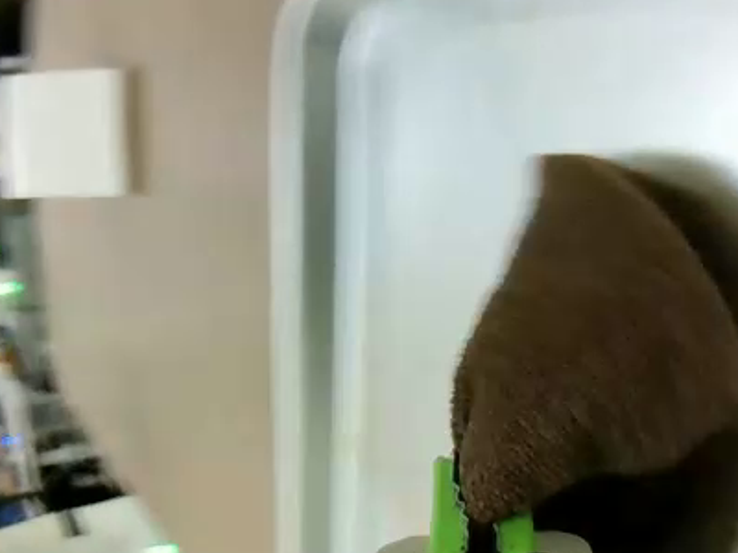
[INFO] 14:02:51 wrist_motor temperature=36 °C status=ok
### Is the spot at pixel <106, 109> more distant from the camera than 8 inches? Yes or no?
yes

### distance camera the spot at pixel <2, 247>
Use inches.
The image puts the spot at pixel <2, 247> at a depth of 84.5 inches.

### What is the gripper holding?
A brown cloth

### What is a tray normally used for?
A tray is normally used for holding or carrying things.

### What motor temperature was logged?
The logged wrist motor temperature was 36 °C.

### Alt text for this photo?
A robot gripper with green fingertips holds a brown cloth over a white tray.

